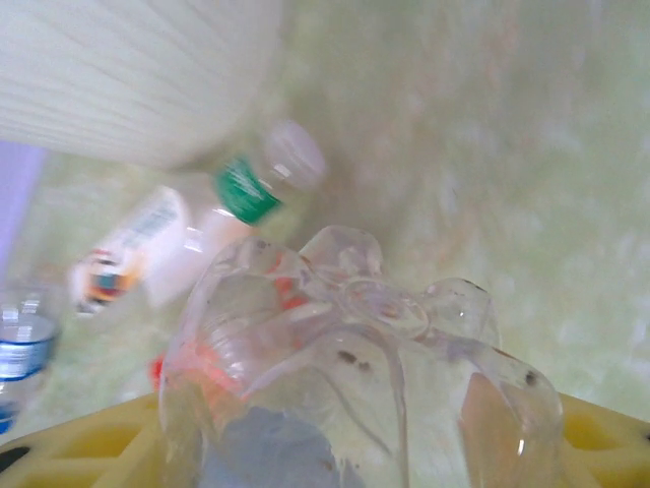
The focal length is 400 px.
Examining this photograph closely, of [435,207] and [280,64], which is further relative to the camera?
[280,64]

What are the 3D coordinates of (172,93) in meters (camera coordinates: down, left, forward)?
(-0.092, 0.095, 0.240)

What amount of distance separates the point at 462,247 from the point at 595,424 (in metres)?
0.157

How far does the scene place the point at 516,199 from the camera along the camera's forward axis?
20.6 centimetres

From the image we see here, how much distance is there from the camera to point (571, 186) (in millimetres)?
194

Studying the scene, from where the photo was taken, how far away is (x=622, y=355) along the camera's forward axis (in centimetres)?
18.0

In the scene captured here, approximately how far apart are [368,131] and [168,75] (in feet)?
0.404

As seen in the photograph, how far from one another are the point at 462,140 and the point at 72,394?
0.418 m

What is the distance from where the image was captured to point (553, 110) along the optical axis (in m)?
0.200

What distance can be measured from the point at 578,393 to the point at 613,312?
0.138 feet

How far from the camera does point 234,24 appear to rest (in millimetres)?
242

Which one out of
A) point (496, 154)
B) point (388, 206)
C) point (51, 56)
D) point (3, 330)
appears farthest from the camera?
point (3, 330)

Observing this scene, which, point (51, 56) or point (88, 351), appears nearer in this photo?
point (51, 56)

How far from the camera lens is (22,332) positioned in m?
0.363

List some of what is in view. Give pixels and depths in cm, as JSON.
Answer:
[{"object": "green cap", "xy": [246, 191], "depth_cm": 23.3}]

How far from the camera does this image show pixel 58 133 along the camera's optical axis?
0.753 ft

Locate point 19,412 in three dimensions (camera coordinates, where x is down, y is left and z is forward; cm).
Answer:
(17.3, 31.8, 40.5)

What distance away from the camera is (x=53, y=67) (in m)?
0.184
